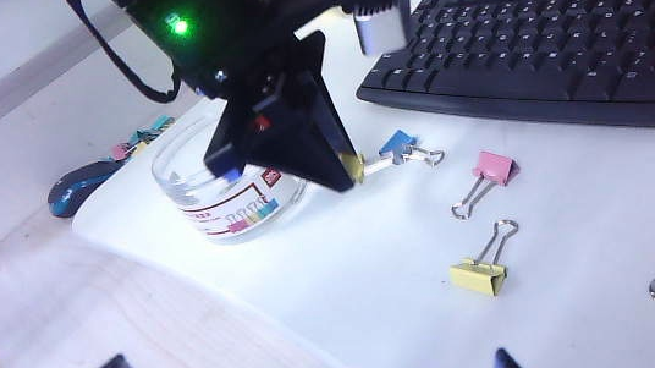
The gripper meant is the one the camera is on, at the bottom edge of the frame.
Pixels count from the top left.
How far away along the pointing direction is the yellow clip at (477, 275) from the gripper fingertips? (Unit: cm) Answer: Around 14.6 cm to go.
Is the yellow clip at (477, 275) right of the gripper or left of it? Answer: Right, no doubt.
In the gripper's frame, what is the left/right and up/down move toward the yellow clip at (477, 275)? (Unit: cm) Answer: Move the gripper 6.1 cm right and 12.5 cm down.
